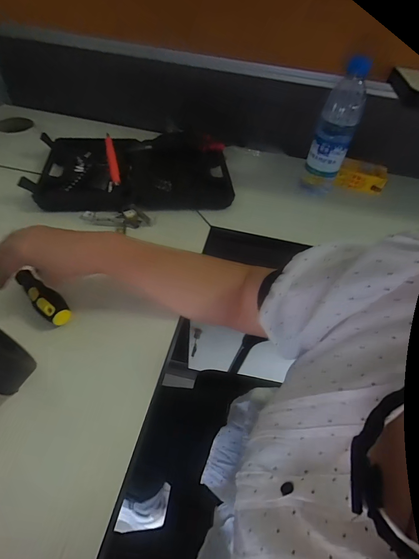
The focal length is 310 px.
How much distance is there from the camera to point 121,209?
0.531 m

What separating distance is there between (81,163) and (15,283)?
0.297 meters

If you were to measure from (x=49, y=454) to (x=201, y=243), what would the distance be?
0.369 m

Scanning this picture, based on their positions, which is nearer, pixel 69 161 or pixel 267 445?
pixel 267 445

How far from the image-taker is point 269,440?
0.923ft

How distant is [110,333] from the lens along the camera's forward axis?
1.331 ft

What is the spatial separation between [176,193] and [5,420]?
0.427m

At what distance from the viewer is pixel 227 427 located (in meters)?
0.502

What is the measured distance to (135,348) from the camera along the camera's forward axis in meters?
0.413

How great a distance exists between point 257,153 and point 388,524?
674 millimetres

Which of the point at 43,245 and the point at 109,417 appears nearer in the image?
the point at 43,245

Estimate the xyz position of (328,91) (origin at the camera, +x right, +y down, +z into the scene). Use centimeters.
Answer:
(23.1, -36.4, 60.5)

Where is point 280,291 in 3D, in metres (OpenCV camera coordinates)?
(0.076, 0.013, 0.334)

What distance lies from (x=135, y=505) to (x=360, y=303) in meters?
0.744

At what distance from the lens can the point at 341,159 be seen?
55.0cm

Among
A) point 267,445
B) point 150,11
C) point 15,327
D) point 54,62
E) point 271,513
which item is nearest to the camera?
point 271,513

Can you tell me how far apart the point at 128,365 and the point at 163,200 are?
0.305 metres

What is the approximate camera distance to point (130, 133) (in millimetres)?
765

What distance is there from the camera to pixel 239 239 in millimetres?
543

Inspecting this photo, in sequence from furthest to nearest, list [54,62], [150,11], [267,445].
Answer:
1. [54,62]
2. [150,11]
3. [267,445]

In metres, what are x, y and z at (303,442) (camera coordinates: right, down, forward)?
(0.079, 0.137, 0.262)

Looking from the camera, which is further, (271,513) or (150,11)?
(150,11)

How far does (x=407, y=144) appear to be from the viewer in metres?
0.617
